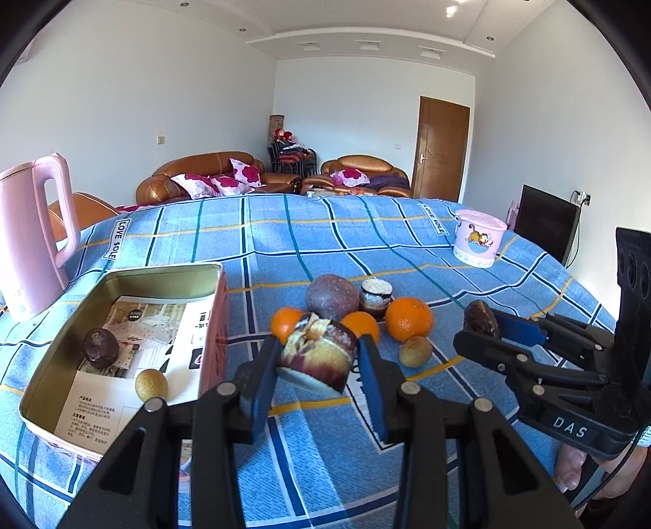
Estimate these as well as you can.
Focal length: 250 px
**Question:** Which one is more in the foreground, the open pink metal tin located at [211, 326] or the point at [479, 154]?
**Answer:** open pink metal tin located at [211, 326]

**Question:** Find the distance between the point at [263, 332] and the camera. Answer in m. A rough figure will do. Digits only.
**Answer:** 0.2

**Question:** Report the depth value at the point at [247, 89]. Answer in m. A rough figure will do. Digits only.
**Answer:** 3.0

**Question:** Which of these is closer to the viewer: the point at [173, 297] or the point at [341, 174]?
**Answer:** point at [173, 297]

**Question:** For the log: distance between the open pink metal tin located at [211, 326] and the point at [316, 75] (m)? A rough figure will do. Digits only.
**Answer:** 4.8

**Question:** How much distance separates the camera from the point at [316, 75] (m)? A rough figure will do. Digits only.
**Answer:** 3.3

